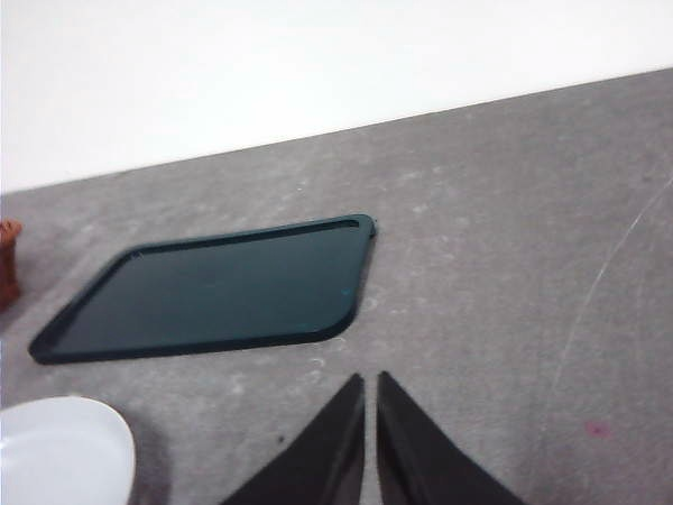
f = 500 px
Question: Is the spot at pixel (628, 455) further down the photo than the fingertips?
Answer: yes

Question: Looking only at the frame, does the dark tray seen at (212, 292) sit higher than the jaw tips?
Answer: yes

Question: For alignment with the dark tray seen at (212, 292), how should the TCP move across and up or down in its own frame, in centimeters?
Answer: 12.8 centimeters to the left, then 9.7 centimeters down

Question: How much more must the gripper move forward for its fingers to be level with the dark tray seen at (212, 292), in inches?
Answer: about 10.9 inches

